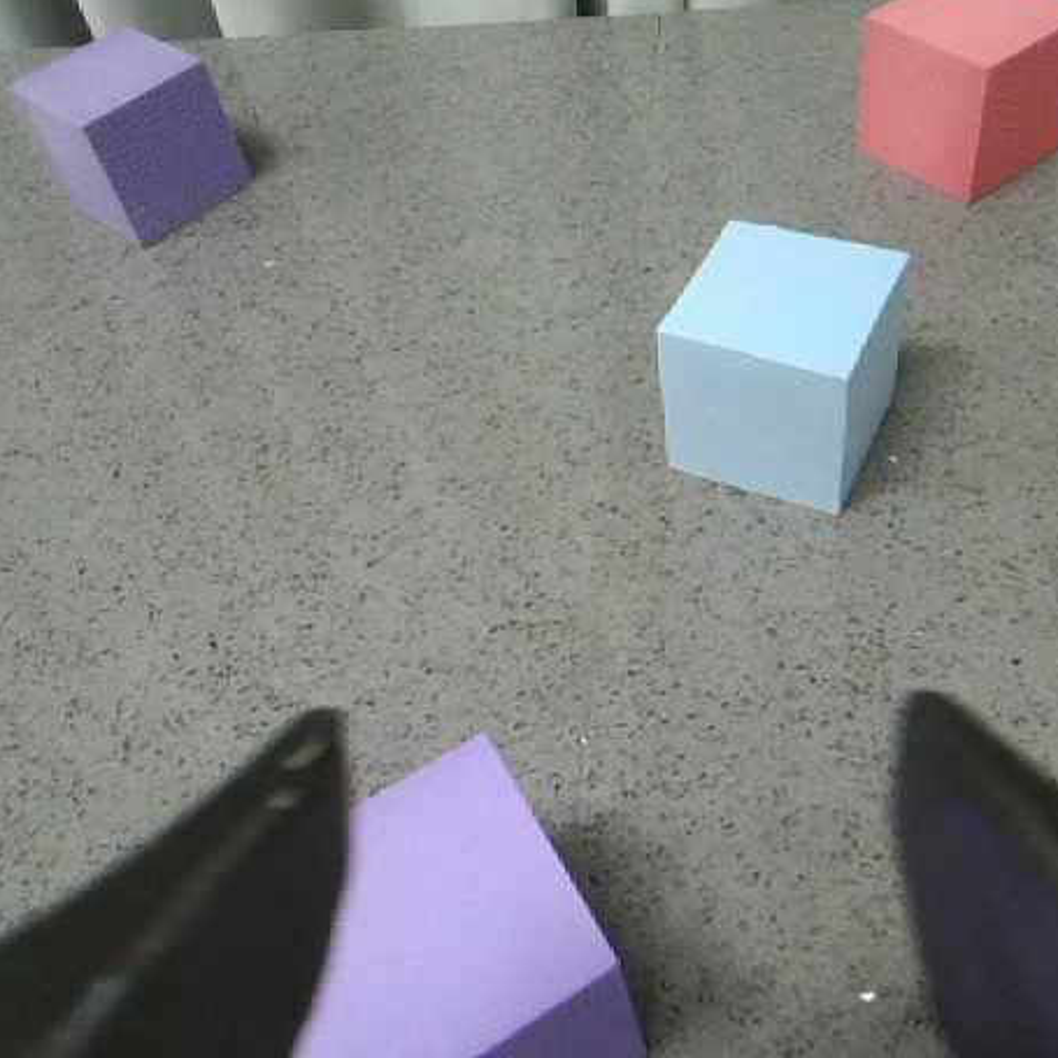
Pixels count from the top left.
Does the light purple cube at pixel <129, 117> measure wider than 5 centimetres across?
Answer: yes
please estimate depth for the light purple cube at pixel <129, 117>
Answer: 46.7 centimetres
